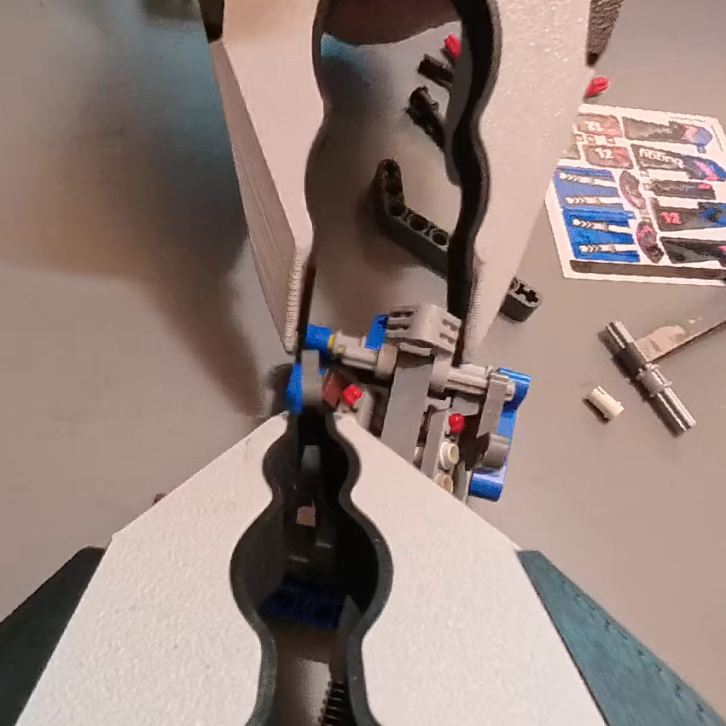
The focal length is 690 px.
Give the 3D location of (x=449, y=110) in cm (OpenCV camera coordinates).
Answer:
(2.2, -6.5, 20.4)

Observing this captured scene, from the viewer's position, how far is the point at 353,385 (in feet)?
0.52

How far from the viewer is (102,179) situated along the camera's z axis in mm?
207

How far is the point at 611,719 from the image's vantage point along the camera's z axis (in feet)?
0.22

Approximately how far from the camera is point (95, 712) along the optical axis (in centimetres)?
6.4

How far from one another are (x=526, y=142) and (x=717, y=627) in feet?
0.44

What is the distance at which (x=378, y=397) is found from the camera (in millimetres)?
158

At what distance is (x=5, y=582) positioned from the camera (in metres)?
0.14

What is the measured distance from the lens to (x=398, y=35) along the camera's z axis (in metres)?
0.21

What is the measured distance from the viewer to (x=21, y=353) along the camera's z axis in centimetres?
17.1

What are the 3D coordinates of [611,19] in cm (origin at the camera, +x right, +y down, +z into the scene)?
(4.9, -6.7, 16.0)

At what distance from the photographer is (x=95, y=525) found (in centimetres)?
15.3

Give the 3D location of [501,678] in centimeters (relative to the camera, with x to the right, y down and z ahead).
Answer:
(1.5, 3.6, 7.3)
